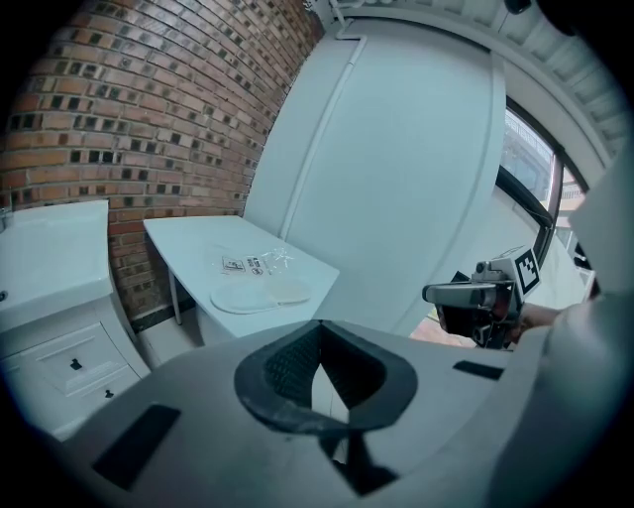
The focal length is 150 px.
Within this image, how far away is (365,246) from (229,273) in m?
0.659

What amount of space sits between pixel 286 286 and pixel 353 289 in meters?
0.492

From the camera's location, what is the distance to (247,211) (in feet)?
3.433

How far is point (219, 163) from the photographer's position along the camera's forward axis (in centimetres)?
69.6

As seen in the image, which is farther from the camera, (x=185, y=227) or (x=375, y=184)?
(x=375, y=184)

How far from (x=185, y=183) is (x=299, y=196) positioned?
0.646 m

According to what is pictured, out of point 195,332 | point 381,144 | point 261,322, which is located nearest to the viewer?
point 261,322

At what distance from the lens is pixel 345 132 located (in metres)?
0.720

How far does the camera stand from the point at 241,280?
16.79 inches

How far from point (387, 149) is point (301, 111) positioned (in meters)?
0.615

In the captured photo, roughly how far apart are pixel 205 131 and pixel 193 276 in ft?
2.404

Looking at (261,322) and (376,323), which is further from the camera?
(376,323)

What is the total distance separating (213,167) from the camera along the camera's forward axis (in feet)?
2.221

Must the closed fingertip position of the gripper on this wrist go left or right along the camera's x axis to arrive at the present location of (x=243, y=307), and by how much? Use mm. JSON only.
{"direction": "left", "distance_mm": 198}

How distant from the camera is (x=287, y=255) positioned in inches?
28.84

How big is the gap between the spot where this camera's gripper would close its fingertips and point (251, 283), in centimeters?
39.4

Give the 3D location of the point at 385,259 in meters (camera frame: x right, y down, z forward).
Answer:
(0.364, 0.047, 0.768)

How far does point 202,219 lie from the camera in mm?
691

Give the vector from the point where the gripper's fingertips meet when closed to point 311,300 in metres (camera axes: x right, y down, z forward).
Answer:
(-0.032, 0.112, 0.373)

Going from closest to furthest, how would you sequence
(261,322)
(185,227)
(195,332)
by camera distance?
(261,322) → (185,227) → (195,332)

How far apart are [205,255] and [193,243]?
3.84 inches

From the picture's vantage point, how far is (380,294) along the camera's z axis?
80.7cm

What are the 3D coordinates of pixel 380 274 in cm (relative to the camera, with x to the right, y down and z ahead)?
(34.7, 13.2, 79.1)

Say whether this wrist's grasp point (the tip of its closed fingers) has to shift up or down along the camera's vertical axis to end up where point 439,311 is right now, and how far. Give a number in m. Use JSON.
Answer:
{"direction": "down", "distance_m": 0.041}

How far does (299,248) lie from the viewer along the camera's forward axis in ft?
3.097

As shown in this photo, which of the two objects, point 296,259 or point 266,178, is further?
point 266,178

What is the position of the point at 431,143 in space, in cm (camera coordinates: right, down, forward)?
(59.4, -56.6, 57.3)
